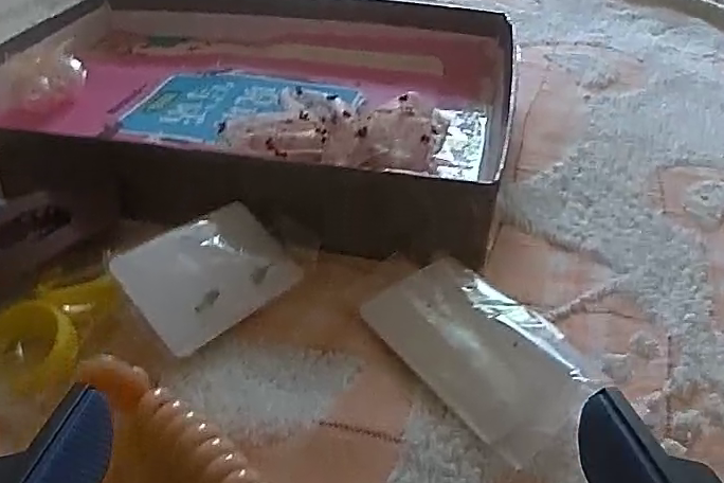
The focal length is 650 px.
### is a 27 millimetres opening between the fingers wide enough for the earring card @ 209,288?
Nope

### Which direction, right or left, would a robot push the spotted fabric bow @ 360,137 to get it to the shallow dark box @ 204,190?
Left

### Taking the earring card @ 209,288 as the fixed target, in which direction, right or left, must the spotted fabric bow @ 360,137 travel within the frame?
Left

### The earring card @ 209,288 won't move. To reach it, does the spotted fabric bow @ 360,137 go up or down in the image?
Down

